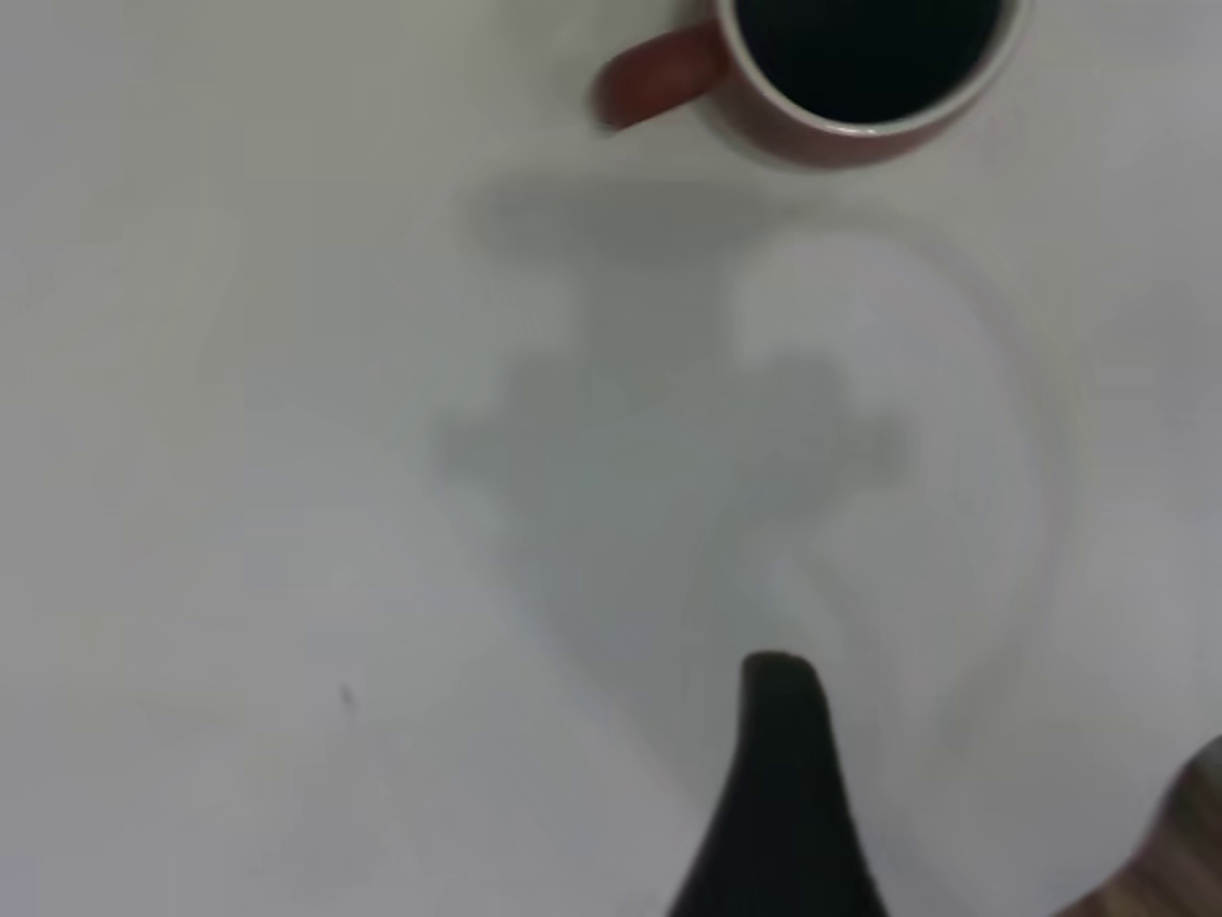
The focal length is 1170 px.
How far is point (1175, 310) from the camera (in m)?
0.401
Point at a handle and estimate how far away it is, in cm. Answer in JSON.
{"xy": [669, 71], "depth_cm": 33.2}
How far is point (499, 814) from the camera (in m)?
0.458
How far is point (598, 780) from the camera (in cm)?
45.2
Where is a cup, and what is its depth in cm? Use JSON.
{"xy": [718, 52], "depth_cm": 33.2}
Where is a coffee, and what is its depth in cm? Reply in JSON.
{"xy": [923, 46], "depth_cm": 34.0}
